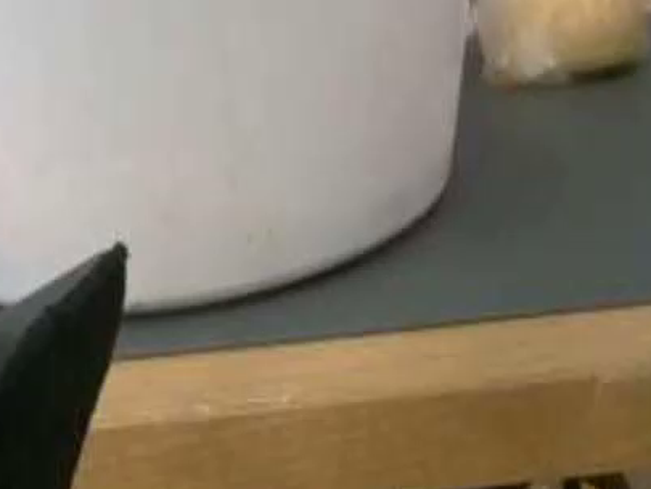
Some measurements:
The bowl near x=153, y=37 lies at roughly 0.193 metres from the camera.
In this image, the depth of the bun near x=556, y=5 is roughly 0.397 metres.
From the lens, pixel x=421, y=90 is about 0.239 metres away.
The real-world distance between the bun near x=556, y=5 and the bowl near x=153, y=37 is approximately 0.265 metres.
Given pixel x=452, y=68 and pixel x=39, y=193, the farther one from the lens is pixel x=452, y=68.
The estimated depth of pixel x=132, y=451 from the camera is 0.191 metres.
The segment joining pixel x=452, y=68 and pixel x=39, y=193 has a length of 0.130 metres.
